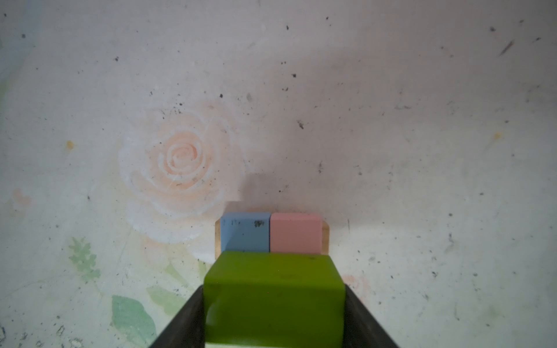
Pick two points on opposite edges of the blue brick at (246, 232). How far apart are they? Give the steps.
True span ≈ 2.8 cm
Opposite edges: (220, 232), (269, 232)
Span in the image = 269 - 220 = 49 px
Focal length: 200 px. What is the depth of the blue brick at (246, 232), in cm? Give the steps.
Depth = focal length * true span / span in the image = 200 * 2.8 / 49 = 11.4 cm
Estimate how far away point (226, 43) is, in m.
0.132
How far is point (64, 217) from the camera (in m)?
0.152
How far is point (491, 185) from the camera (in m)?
0.129
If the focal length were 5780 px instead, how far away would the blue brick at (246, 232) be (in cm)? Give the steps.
Depth = focal length * true span / span in the image = 5780 * 2.8 / 49 = 330.3 cm
